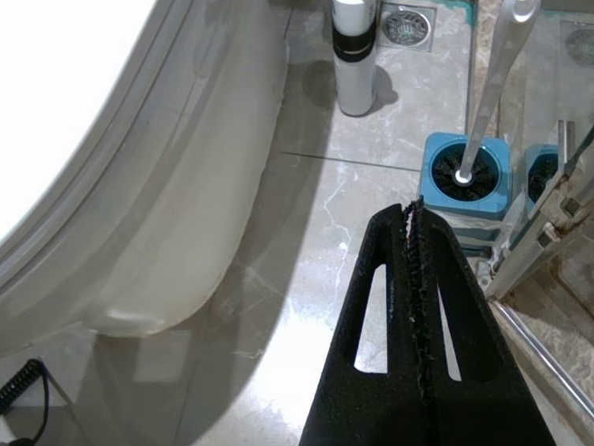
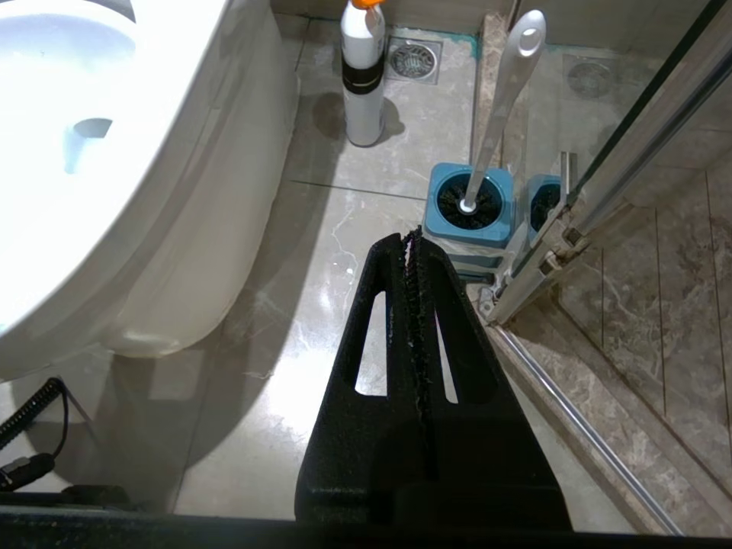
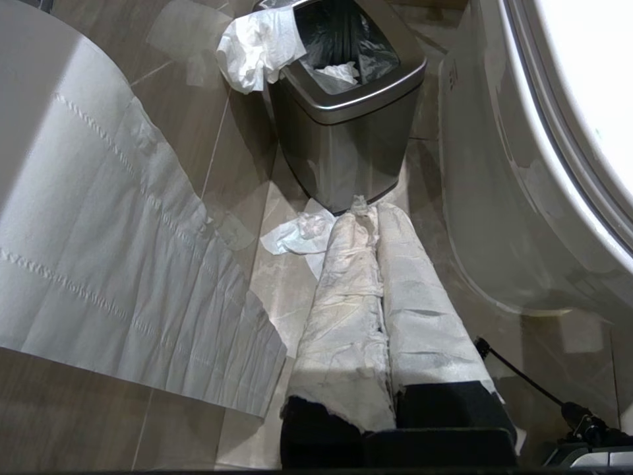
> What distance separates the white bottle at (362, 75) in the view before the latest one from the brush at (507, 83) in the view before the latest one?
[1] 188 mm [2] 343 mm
2
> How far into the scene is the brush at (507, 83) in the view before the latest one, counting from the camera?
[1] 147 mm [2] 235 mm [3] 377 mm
3
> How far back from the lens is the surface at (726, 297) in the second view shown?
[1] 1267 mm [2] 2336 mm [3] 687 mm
3
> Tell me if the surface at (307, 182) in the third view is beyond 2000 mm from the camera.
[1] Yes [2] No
2
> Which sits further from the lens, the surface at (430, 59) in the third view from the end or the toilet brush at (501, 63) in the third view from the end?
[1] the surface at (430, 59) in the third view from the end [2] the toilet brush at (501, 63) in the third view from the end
1
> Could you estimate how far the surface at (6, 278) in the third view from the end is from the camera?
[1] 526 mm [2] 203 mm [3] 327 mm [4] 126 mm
3
